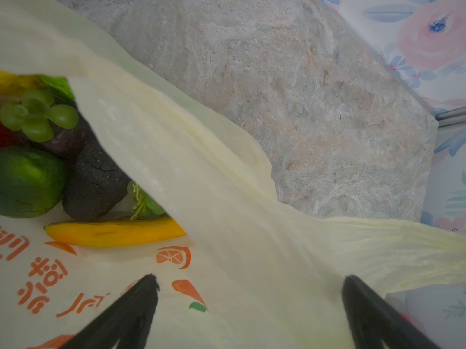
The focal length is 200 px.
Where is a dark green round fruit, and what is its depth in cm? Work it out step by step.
Pixel: (25, 173)
Edges: (26, 147), (26, 217)
Apparent span = 217 - 147 = 70 px
True span ~ 5.7 cm
Distance = focal length * true span / apparent span = 200 * 5.7 / 70 = 16.3 cm
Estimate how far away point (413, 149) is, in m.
0.472
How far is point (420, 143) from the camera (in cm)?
48.5
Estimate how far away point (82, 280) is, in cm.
18.2
